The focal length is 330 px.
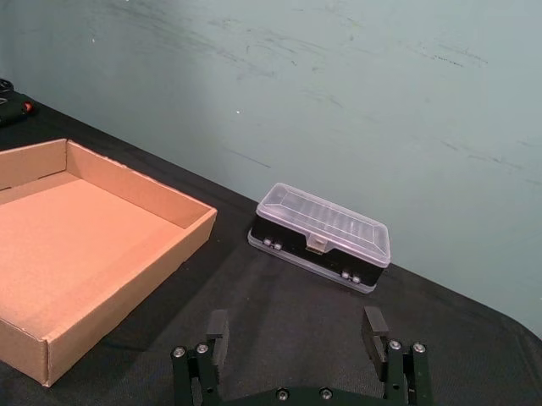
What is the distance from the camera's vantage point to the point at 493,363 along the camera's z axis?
34.1 centimetres

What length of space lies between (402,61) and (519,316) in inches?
22.17

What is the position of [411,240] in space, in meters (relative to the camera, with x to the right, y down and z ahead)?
(0.294, 0.077, 0.695)

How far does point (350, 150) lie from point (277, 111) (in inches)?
6.74

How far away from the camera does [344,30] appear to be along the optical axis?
1.967ft

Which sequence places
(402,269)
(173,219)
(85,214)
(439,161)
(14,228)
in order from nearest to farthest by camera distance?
1. (14,228)
2. (85,214)
3. (173,219)
4. (402,269)
5. (439,161)

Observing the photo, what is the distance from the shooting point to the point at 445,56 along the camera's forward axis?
562 mm

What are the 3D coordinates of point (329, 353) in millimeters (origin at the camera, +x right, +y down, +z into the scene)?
(50, 128, 282)

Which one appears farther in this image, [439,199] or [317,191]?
[317,191]

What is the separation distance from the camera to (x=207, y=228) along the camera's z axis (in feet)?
1.141

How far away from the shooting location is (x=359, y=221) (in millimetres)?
412

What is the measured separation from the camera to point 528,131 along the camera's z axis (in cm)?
55.8

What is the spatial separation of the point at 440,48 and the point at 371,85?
0.405 ft

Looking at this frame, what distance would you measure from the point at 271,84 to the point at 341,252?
17.38 inches

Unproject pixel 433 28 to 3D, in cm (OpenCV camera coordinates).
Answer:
(27.3, -29.4, 55.3)

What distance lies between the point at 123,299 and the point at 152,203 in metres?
0.156

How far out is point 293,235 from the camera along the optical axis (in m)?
0.363

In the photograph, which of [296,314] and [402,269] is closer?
[296,314]

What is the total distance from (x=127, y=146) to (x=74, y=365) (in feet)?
1.175

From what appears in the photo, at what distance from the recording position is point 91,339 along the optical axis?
0.702 ft

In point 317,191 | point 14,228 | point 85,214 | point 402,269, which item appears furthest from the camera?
point 317,191

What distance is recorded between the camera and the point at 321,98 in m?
0.655

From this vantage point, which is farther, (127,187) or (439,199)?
(439,199)
